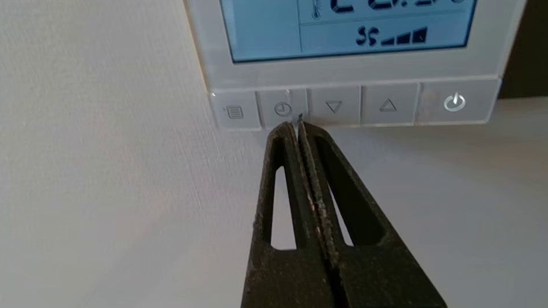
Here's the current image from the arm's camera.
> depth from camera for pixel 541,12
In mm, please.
about 103 mm
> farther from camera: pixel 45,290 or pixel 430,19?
pixel 45,290
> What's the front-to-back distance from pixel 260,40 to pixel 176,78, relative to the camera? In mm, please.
about 27 mm
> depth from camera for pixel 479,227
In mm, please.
about 160 mm
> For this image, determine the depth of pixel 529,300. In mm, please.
about 182 mm
